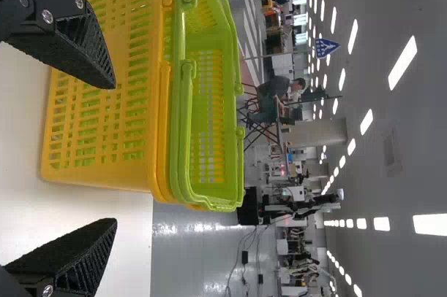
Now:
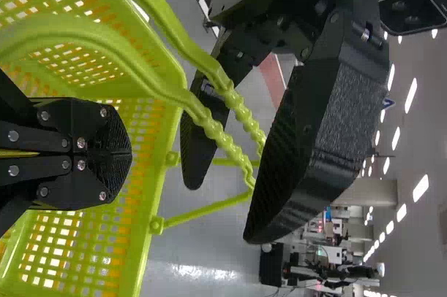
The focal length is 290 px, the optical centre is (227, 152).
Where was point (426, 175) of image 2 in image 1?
[370, 109]
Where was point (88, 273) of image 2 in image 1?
[201, 168]
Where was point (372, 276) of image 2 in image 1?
[334, 201]
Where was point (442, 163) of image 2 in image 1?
[384, 95]
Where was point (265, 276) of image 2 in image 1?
[243, 218]
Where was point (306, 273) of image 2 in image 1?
[278, 209]
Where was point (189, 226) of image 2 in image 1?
hidden
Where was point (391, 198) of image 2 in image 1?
[341, 136]
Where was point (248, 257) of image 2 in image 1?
hidden
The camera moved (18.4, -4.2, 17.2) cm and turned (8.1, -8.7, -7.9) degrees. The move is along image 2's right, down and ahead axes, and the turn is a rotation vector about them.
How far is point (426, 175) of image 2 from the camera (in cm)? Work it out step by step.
In image 1: (370, 109)
Lens distortion: small
Without the rotation = (370, 109) rotated by (-8.1, 8.7, 7.9) degrees = (431, 173)
Parallax in x = 431 - 426 = 5 px, too small to triangulate
Depth by eye: about 548.8 cm
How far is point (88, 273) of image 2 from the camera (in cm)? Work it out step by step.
In image 1: (201, 168)
Lens distortion: small
Without the rotation = (201, 168) rotated by (-8.1, 8.7, 7.9) degrees = (240, 209)
Parallax in x = 240 - 88 = 152 px
Pixels from centre = 240 - 227 = 13 px
Depth = (focal length * move right - pixels from centre * move ahead) / parallax = (290 * 18.4 - 13 * 17.2) / 152 = (5336 - 223.6) / 152 = 5112.4 / 152 = 33.6 cm
